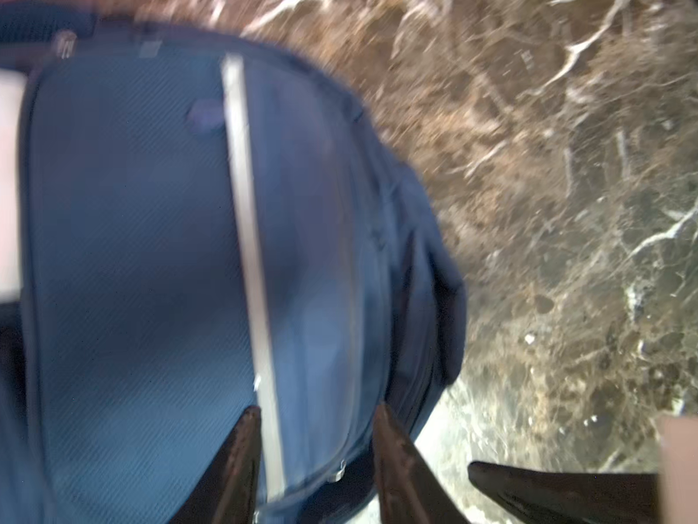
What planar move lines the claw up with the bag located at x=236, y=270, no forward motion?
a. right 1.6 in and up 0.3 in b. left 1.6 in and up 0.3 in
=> b.
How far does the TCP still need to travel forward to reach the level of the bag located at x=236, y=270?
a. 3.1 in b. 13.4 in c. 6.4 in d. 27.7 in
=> a.
